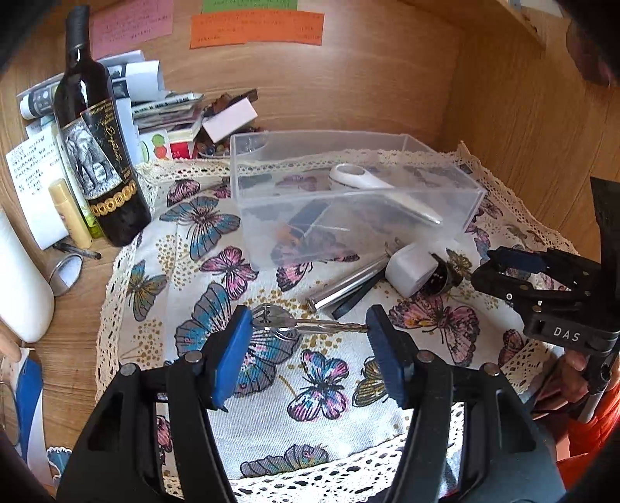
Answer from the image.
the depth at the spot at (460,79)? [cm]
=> 33.7 centimetres
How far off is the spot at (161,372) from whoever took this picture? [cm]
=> 6.4 centimetres
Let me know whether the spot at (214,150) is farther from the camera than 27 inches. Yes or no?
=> no
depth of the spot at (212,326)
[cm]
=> 15.9 centimetres
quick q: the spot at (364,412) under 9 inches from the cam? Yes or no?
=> yes
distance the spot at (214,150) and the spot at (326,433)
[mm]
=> 331 millimetres
